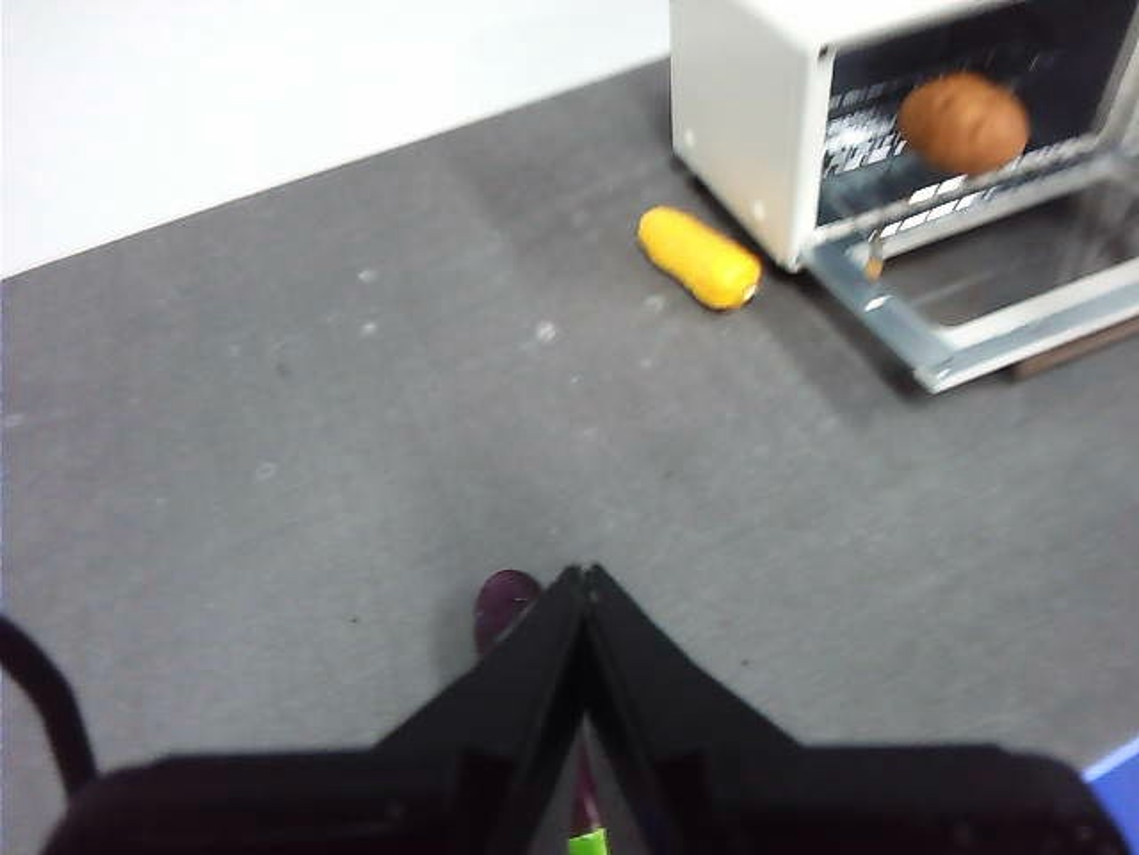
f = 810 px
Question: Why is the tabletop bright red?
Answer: The tabletop isn't red; it's grey.

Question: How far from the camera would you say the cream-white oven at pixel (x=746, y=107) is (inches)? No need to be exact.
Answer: It's about 23 inches away.

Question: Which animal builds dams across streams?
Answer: The beaver.

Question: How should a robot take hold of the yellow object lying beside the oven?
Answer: Gently, across its narrow middle.

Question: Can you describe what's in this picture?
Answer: A dark gripper is above a grey surface with a yellow corn-like object, a purple object with a green end, and a small white oven whose door is open with a brown lumpy object inside.

